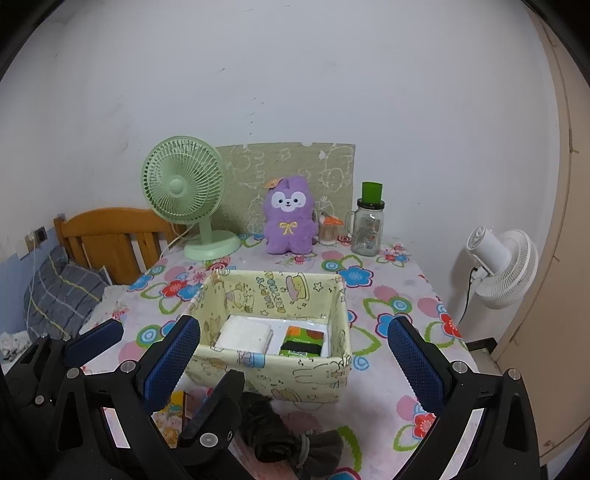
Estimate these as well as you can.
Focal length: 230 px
Operator: Guess how far point (x=412, y=350) is from the lens. (in metres)
Robot: 0.081 meters
Operator: Need to know the nearer one: point (x=172, y=403) or point (x=153, y=253).
Robot: point (x=172, y=403)
Operator: Length of the straight line joining point (x=153, y=253) and point (x=152, y=113) (metres)?
Robot: 0.521 meters
Operator: Depth order question: does point (x=441, y=199) come after point (x=302, y=310) going away from the camera? Write 1 for yes and 0 for no.
Robot: 1
Operator: Point (x=441, y=199) is how far from point (x=172, y=403) (metres)?
Robot: 0.852 meters
Operator: Can you tell how far point (x=152, y=113) is from the camera (metres)?
Robot: 0.553 meters
Operator: Could you estimate how far point (x=128, y=149) is from the camera (metres)?
Robot: 0.608 meters
